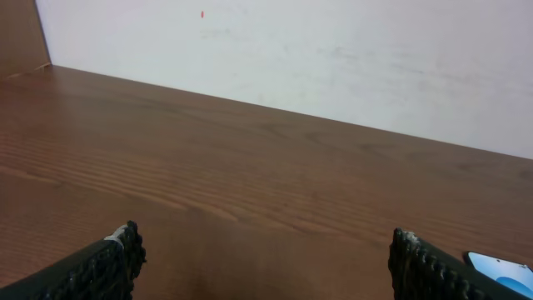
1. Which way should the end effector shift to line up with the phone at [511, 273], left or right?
I'm going with right.
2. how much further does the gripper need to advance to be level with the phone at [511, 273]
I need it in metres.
Approximately 0.14 meters.
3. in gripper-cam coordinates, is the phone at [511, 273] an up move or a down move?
Down in the wrist-cam view.
